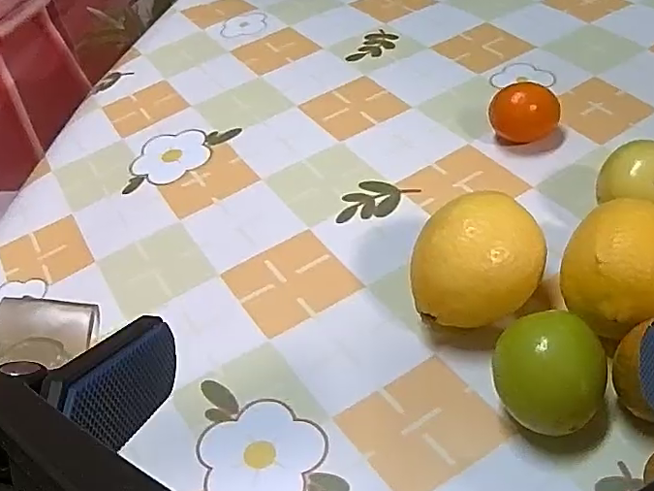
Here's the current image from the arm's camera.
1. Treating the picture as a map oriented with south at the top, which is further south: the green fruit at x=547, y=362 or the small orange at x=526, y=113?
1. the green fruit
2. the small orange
2
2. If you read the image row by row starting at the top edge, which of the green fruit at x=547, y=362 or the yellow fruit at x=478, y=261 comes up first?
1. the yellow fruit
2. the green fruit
1
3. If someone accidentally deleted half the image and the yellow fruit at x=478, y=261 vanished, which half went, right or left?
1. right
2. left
1
